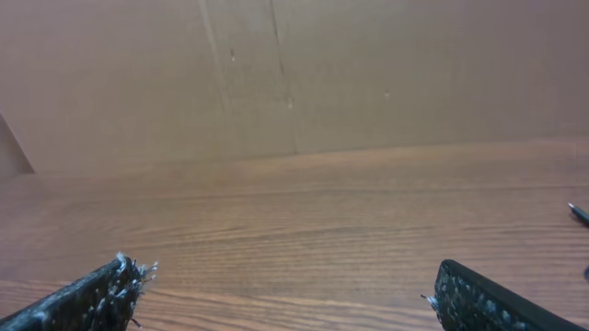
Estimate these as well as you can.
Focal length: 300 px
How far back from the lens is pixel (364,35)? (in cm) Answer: 53.3cm or so.
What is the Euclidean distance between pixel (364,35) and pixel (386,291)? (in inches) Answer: Around 16.9in.
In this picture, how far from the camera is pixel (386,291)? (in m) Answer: Depth: 0.303m.
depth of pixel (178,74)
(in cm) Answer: That's 65.0cm.
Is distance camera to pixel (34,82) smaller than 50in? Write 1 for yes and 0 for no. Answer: 1
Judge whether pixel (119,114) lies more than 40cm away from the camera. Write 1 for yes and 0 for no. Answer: 1
